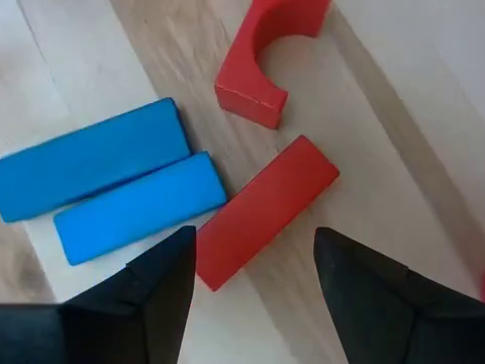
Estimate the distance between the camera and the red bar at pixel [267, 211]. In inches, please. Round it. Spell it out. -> six inches
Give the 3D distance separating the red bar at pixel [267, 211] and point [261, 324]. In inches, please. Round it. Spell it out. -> two inches
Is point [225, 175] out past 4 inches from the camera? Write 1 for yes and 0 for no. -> 1
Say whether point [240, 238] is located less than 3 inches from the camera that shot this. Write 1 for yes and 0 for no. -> 0
